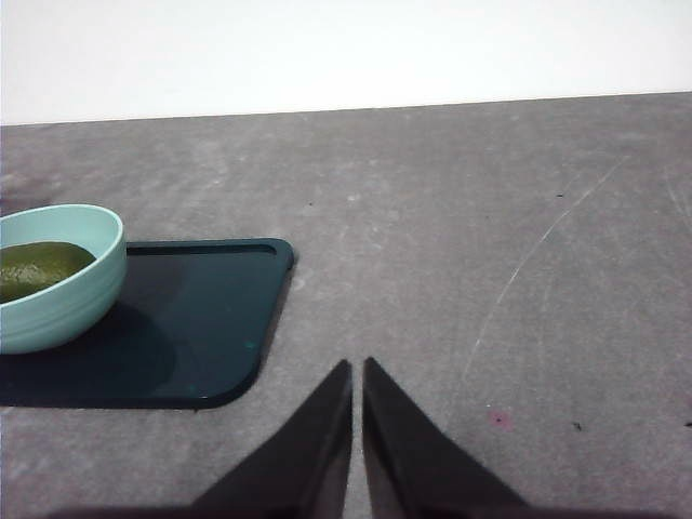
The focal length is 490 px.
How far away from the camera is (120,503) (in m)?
0.22

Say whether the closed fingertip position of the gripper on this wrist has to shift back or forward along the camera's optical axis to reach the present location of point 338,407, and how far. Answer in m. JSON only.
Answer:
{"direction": "back", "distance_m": 0.028}

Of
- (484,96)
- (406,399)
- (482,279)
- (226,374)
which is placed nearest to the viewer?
(406,399)

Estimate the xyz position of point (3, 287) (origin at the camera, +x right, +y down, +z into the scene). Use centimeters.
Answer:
(-20.7, 1.7, 28.9)

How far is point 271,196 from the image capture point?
1.565 feet

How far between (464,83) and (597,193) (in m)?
0.29

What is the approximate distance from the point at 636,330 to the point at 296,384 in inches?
7.93

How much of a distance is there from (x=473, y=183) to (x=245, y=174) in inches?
9.38

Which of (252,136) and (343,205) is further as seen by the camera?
(252,136)

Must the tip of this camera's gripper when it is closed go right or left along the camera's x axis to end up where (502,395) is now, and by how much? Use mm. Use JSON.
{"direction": "right", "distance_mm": 77}

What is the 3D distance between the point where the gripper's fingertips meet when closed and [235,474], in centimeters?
5.2

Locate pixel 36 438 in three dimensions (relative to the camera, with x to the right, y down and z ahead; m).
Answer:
(-0.167, 0.095, 0.256)

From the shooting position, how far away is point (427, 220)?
417 mm

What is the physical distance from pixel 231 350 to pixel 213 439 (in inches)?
2.31

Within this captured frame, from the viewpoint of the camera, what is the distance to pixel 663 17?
598 millimetres

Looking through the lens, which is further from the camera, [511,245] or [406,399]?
[511,245]

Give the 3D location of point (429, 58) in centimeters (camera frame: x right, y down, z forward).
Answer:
(9.9, -26.3, 64.4)

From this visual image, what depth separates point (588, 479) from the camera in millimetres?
215

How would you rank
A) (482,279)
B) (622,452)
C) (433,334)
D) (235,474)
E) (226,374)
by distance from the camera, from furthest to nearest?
(482,279) > (433,334) > (226,374) > (622,452) > (235,474)

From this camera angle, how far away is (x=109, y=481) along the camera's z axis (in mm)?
232

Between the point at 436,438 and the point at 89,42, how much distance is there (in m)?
0.76

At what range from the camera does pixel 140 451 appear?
0.24 meters

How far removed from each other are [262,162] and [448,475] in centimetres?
51.0

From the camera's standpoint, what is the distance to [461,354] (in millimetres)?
284

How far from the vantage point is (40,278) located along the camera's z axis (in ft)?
0.96

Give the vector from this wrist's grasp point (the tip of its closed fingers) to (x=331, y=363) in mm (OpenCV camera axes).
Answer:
(-15, 32, 161)

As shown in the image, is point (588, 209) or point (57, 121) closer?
point (588, 209)
